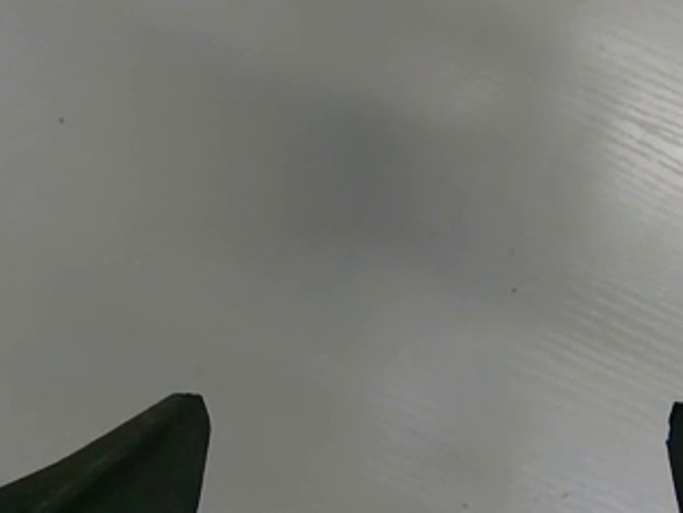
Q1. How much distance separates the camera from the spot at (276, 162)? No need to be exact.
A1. Roughly 33 centimetres.

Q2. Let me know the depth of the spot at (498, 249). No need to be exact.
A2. It's about 32 centimetres away.

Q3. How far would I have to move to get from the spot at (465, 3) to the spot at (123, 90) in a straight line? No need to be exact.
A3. approx 13 centimetres

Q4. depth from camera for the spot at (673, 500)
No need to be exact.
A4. It's about 33 centimetres away.

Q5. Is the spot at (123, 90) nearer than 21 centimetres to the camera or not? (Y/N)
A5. N

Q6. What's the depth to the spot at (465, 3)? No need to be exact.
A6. The camera is 30 centimetres from the spot at (465, 3).

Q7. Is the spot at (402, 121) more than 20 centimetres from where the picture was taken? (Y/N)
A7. Y

